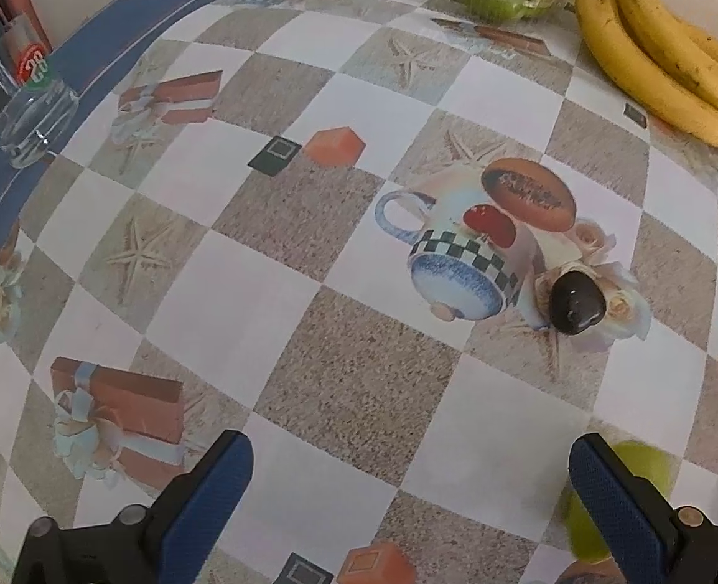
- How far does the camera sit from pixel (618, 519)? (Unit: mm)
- 64 millimetres
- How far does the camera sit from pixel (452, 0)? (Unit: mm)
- 252 millimetres
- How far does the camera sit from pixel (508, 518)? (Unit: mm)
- 126 millimetres
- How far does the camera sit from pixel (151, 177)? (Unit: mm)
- 193 millimetres
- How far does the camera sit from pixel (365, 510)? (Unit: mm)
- 131 millimetres
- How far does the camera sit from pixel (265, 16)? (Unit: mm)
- 236 millimetres
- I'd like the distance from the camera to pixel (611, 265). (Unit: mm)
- 161 millimetres
